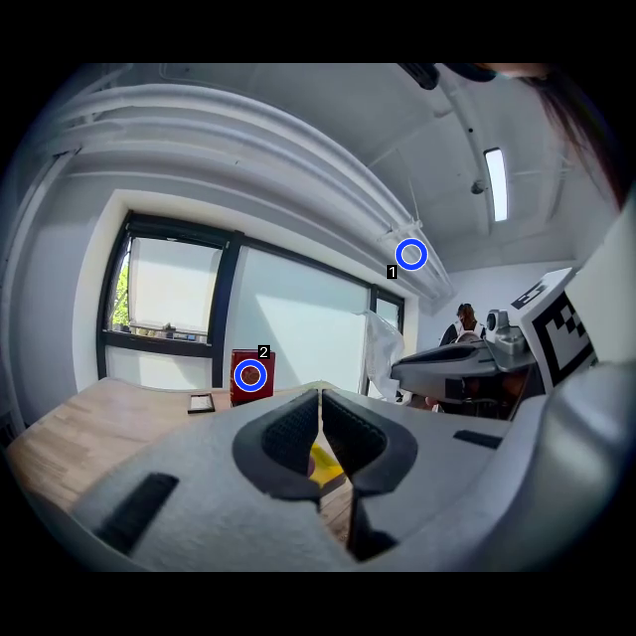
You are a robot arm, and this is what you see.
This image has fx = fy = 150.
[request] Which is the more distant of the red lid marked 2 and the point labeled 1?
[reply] My answer is the point labeled 1.
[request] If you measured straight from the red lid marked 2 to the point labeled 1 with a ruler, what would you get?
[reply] Just about 182 centimetres.
